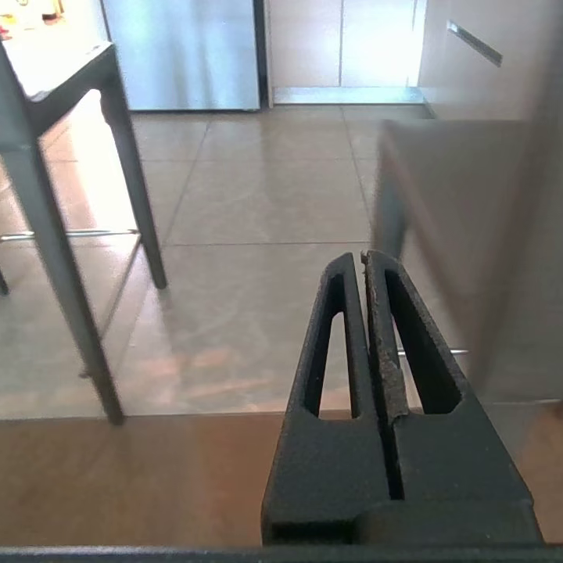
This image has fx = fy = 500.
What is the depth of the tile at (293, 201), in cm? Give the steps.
Physical span ≈ 59.9 cm
Edges: (181, 203), (361, 200)
Span in the image = √((361 − 181)² + (203 − 200)²) = 180 px
Distance from the camera = focal length × physical span / span in the image = 500 × 59.9 / 180 = 166.4 cm
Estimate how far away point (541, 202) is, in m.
0.238
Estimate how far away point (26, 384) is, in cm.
101.2
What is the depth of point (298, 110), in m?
2.437
